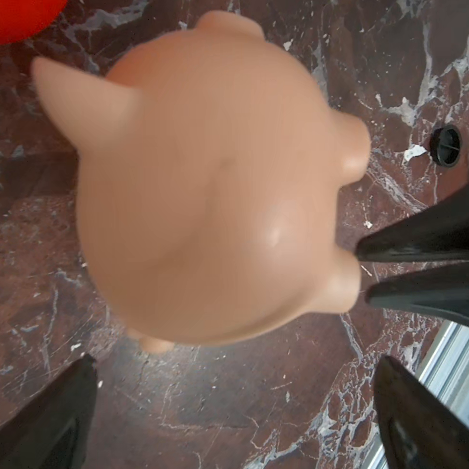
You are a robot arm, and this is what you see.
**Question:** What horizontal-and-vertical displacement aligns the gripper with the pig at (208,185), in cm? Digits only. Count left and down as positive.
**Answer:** 0.7, -4.8

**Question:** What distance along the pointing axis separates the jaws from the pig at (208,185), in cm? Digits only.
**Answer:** 2.1

